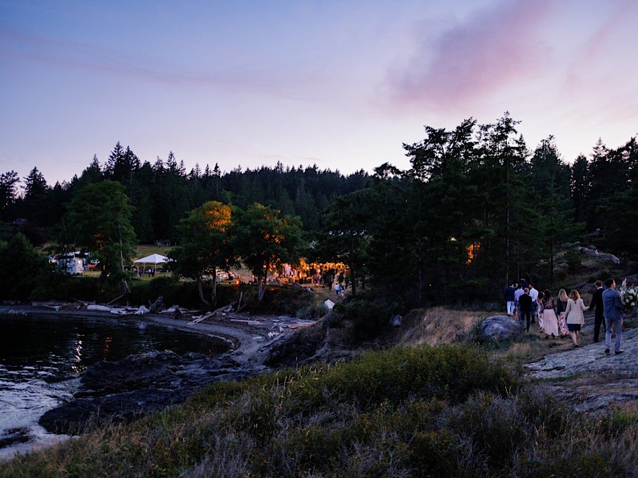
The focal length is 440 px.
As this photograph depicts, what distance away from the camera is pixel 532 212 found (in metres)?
26.8

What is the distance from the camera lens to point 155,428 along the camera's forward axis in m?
9.06

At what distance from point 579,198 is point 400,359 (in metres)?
67.4

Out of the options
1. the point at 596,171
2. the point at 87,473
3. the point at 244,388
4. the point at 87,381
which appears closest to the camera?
the point at 87,473

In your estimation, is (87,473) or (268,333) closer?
(87,473)

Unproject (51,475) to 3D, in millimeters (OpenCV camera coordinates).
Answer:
(-3900, 3456, 6549)

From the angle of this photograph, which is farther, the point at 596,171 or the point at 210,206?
the point at 596,171

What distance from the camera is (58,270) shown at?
5336 centimetres

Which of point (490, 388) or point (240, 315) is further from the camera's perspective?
point (240, 315)

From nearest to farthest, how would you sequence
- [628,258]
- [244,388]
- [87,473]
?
1. [87,473]
2. [244,388]
3. [628,258]

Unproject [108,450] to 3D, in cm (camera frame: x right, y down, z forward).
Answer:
(-353, 356, 751)

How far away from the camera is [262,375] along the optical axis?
588 inches

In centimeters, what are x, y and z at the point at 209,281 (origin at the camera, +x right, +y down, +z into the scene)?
(-1174, 461, 4782)

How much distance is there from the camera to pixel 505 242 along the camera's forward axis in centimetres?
2860

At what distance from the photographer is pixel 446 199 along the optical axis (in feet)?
85.4

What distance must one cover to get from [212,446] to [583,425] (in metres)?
5.85

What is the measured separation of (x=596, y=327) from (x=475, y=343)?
182 inches

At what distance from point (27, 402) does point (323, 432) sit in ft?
50.9

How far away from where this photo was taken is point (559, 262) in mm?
40711

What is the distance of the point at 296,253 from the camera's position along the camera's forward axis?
4197cm

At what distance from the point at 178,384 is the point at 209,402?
895 centimetres

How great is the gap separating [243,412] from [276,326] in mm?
26661

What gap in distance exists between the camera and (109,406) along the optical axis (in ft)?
51.4
